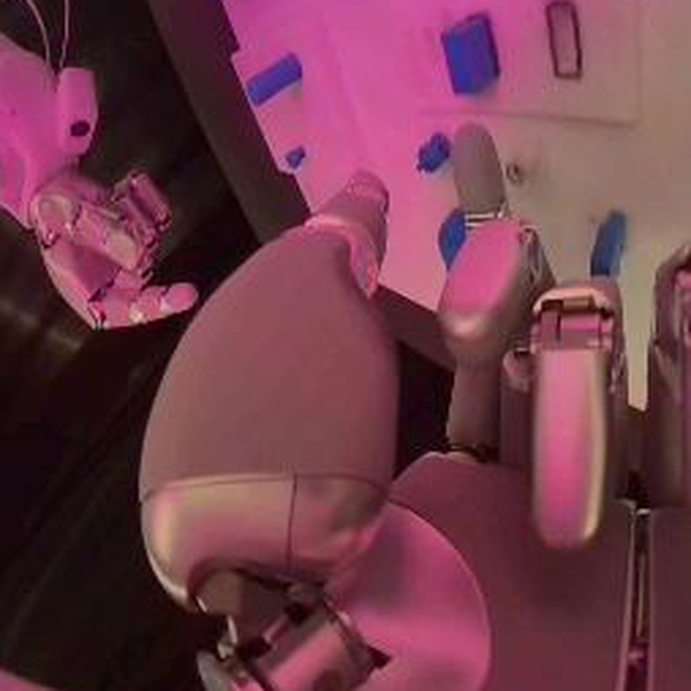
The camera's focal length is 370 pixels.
What depth does the camera see the spot at pixel column 403, row 58 at? 15.9 centimetres
Estimate the distance from the camera to the spot at pixel column 466, row 47. 10.9 centimetres
what's the real distance the spot at pixel column 403, row 58 to the spot at pixel column 466, row 47 5.9 centimetres
